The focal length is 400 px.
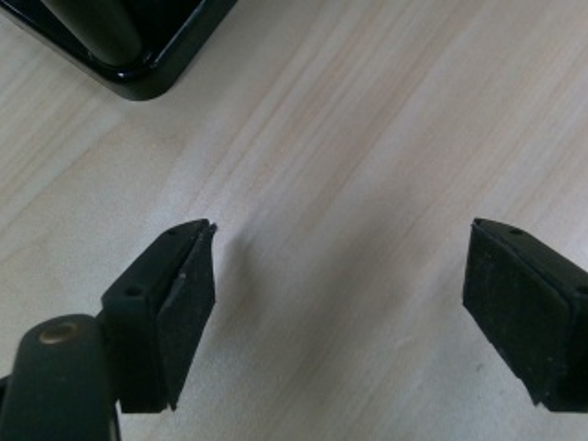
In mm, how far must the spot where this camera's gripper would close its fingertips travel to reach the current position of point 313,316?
25

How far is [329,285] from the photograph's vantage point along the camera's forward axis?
12.3 centimetres

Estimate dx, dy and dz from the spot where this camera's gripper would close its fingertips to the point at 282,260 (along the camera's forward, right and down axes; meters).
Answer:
(0.011, -0.016, 0.005)

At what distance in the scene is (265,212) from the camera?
125 millimetres

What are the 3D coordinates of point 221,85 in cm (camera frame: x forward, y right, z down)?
(12.8, -2.3, -4.3)

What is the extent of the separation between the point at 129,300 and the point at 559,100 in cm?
14.2

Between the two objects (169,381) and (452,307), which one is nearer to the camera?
(169,381)

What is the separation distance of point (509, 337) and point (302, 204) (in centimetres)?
6.8

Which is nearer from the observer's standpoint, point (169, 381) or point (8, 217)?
point (169, 381)

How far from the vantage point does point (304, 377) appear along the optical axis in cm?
12.1

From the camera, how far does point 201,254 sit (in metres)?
0.090

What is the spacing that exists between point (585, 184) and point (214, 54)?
5.03 inches

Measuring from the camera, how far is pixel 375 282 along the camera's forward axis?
0.124 m

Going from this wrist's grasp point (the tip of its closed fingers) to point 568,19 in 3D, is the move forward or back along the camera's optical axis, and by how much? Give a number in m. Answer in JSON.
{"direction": "forward", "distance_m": 0.019}

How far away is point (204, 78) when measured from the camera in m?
0.128

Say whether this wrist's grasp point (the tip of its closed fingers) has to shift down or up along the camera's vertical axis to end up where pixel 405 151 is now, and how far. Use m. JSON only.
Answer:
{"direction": "up", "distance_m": 0.030}

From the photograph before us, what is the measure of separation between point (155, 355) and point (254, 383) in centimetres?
6.0

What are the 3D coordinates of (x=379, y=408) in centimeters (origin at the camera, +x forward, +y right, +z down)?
(12.0, 2.6, 5.7)

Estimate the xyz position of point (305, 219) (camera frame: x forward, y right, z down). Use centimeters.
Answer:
(12.5, 0.4, 0.0)

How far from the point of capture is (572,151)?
12.8cm

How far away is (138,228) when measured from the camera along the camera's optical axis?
12.4cm

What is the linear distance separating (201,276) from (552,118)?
0.400 feet

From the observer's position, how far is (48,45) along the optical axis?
0.125 m

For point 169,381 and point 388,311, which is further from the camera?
point 388,311

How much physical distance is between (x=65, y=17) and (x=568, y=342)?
12.7 centimetres
